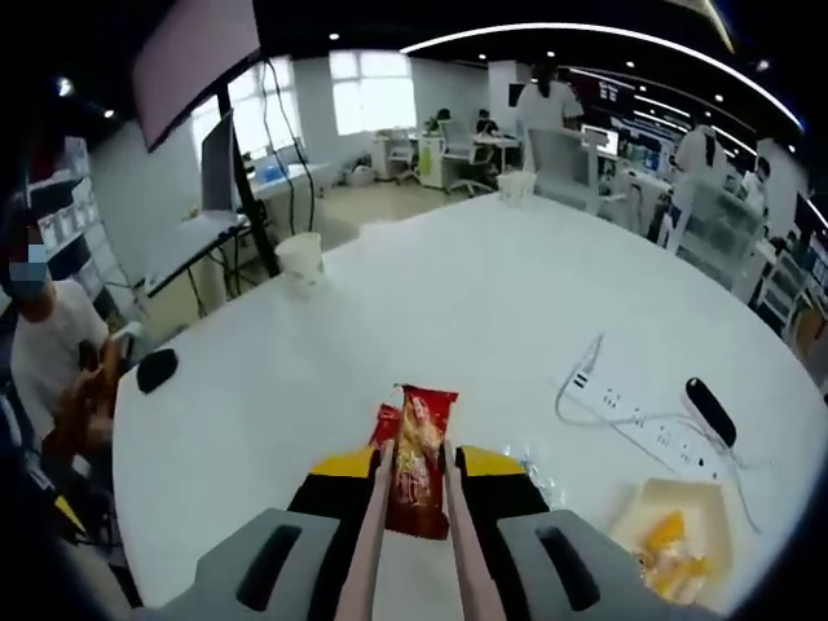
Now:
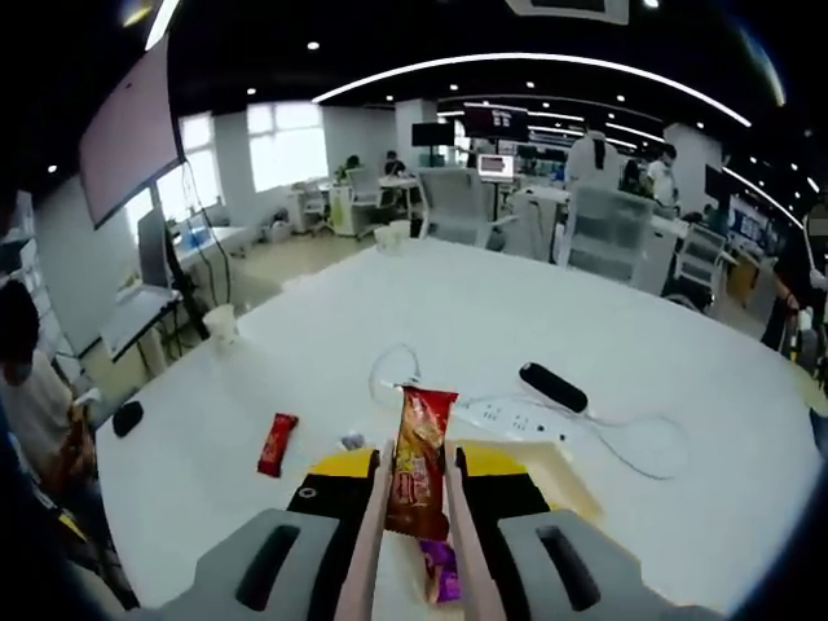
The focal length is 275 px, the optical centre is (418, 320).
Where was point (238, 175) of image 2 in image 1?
[320, 117]
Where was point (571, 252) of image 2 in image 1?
[678, 250]
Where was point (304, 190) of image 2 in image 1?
[390, 138]
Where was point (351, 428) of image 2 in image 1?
[501, 444]
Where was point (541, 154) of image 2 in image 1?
[633, 139]
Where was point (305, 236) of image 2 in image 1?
[389, 183]
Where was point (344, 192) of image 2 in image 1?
[435, 143]
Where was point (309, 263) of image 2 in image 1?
[393, 210]
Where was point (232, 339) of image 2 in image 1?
[313, 279]
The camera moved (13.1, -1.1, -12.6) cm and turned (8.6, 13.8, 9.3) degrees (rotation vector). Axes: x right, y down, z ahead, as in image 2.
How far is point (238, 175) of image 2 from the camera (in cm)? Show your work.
In image 1: (320, 117)
Lens distortion: too large to triangulate
Depth ≈ 336.5 cm
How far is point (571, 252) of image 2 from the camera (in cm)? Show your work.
In image 1: (678, 250)
Lens distortion: too large to triangulate
Depth ≈ 128.4 cm
